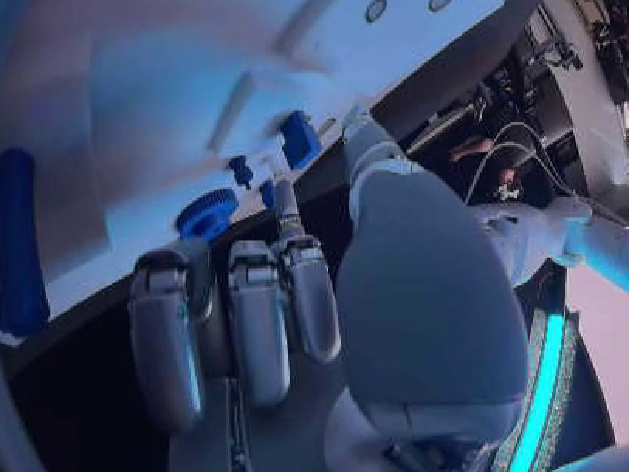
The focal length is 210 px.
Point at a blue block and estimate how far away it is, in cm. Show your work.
Location: (302, 143)
Endpoints: (282, 148), (315, 131)
Apparent size = sqrt((315 - 282)^2 + (148 - 131)^2) = 37 px
Physical size ≈ 2.4 cm
Depth = focal length * physical size / apparent size = 210 * 2.4 / 37 = 13.6 cm
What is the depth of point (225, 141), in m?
0.106
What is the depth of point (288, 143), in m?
0.132
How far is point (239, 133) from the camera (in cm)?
10.9
